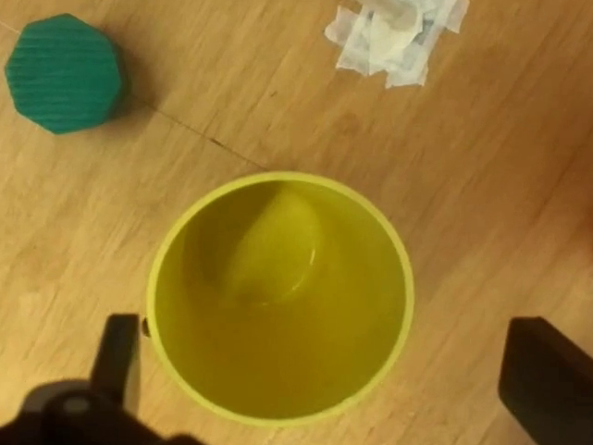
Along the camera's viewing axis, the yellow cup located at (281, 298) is 0.28 metres out.
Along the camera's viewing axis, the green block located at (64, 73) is 0.22 metres out.
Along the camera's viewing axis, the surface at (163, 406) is 0.29 metres out.
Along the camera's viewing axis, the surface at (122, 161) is 0.27 metres out.
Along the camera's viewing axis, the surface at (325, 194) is 0.22 metres out.
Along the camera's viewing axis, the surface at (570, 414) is 0.14 metres out.
